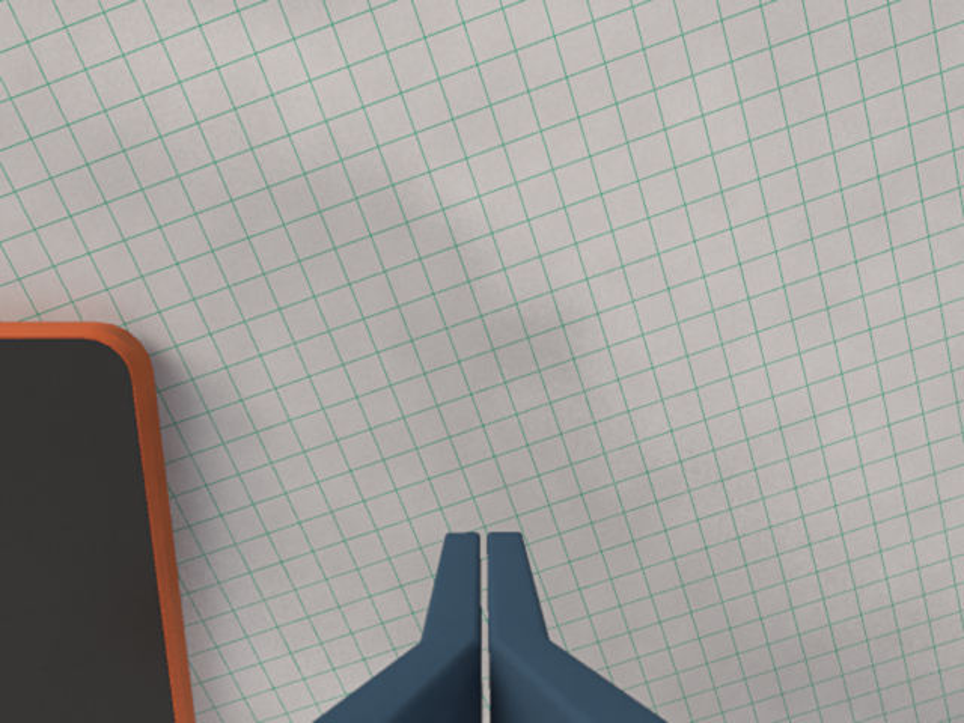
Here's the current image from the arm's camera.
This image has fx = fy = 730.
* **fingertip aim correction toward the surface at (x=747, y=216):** right 6 centimeters, up 5 centimeters
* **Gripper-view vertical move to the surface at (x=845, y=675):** down
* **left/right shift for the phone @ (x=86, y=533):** left 9 centimeters
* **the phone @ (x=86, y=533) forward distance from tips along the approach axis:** 4 centimeters
